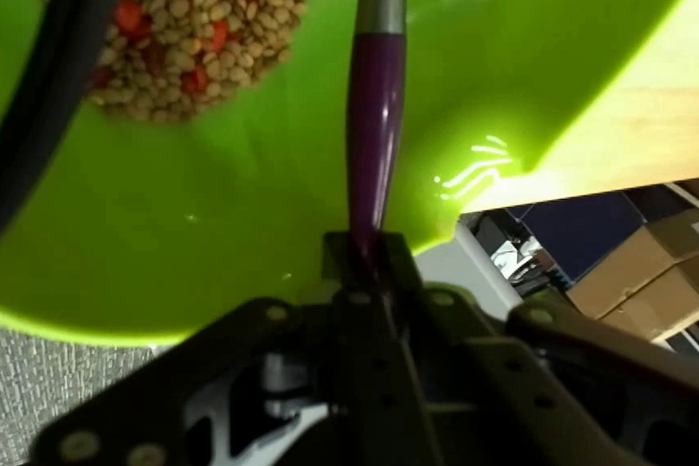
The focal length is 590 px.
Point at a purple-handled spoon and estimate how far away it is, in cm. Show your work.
Pixel: (378, 51)
Edge pixels: (348, 89), (403, 94)
Apparent size = √((403 − 348)² + (94 − 89)²) = 55 px
True size ≈ 1.4 cm
Depth = focal length × true size ÷ apparent size = 590 × 1.4 ÷ 55 = 15.0 cm
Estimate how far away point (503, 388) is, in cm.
9.2
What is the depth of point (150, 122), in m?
0.216
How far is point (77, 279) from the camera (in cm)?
15.9
